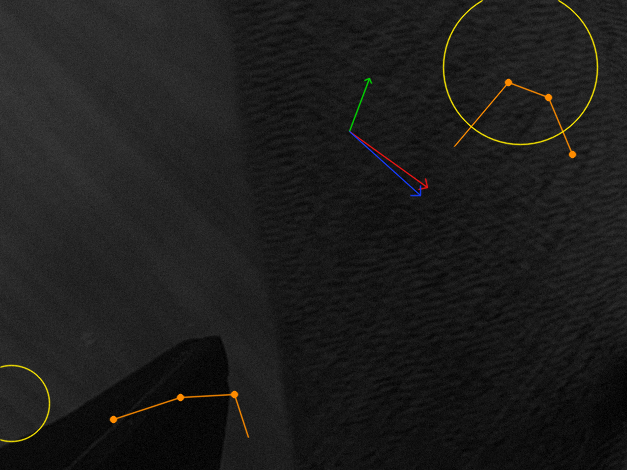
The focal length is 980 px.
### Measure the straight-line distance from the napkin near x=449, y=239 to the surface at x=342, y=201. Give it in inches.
About 0.6 inches apart.

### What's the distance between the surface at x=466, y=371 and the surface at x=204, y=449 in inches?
My estimate is 1.5 inches.

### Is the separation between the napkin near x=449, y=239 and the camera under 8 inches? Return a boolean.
True

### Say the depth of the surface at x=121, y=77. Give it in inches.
Close to 6.5 inches.

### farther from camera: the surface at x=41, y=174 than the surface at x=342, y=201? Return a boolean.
True

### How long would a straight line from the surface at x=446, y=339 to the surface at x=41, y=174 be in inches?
Approximately 2.8 inches.

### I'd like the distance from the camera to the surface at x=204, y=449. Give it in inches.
Approximately 5.5 inches.

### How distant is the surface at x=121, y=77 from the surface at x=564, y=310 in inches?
3.2 inches or so.

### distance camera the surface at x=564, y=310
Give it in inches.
It's roughly 5.4 inches from the lens.

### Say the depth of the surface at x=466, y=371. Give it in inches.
Around 5.3 inches.

